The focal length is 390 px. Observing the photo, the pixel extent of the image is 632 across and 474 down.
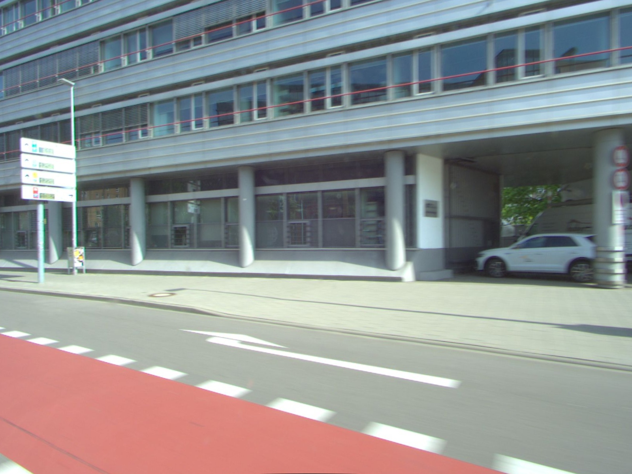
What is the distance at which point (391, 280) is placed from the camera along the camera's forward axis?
1309 centimetres

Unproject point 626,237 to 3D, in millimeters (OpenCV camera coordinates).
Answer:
(11507, 28, 14648)

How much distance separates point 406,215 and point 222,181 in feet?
26.6

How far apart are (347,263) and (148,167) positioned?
9651 millimetres

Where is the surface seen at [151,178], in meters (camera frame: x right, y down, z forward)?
(-7.81, -2.65, 18.31)

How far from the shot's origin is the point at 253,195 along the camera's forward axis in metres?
15.7

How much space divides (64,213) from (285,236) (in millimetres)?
13551

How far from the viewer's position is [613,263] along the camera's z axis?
35.9 feet

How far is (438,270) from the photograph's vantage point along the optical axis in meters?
14.4

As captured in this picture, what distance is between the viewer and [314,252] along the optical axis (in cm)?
1495

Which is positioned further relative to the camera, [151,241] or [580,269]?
[151,241]

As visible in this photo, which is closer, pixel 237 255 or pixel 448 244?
pixel 448 244

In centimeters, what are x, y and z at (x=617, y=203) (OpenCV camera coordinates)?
(818, -88, 1073)

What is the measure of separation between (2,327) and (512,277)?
15.2 metres

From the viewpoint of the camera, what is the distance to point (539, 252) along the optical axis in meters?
13.1

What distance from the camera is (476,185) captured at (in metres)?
16.6

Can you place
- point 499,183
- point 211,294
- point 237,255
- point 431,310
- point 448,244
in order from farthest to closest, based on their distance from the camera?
1. point 499,183
2. point 237,255
3. point 448,244
4. point 211,294
5. point 431,310

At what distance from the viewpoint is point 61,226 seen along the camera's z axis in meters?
20.4

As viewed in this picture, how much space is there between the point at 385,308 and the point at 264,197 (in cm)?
935

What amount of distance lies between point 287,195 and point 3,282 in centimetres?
1184

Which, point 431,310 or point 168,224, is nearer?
point 431,310

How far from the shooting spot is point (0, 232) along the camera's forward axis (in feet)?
76.0

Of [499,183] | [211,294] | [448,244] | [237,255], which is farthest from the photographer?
[499,183]
